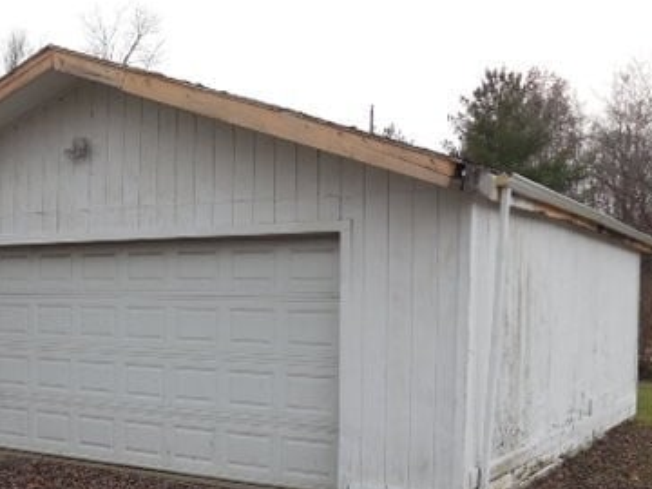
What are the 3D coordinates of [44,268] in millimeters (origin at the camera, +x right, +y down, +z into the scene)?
(-2712, 229, 7458)

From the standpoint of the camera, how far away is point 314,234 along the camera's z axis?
614 centimetres

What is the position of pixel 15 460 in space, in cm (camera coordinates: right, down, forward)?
(-289, 201, 704)

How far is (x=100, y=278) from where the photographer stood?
7.14 meters

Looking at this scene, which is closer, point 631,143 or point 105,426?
point 105,426

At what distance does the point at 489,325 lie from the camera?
5889 millimetres

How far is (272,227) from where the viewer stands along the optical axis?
624 centimetres

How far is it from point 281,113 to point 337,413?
226cm

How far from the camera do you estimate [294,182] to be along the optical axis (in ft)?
20.3

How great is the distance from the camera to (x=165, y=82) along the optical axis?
20.4 feet

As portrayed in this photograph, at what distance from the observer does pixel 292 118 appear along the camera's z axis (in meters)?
5.72

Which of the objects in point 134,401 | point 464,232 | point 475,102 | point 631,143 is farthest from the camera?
point 631,143

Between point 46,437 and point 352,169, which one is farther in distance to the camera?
point 46,437

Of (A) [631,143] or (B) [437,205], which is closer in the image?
(B) [437,205]

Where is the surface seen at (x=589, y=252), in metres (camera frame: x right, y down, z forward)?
(2.77, 0.10, 8.69)

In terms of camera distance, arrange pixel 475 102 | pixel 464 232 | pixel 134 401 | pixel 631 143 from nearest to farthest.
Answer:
pixel 464 232 → pixel 134 401 → pixel 475 102 → pixel 631 143

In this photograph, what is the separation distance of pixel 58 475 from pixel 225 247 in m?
2.42

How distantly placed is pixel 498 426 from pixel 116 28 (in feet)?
82.1

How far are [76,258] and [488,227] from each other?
3.77 m

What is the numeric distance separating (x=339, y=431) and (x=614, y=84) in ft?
106

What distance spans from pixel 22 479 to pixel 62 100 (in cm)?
342

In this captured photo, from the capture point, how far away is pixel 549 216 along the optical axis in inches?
280

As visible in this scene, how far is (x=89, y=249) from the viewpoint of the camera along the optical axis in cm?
722
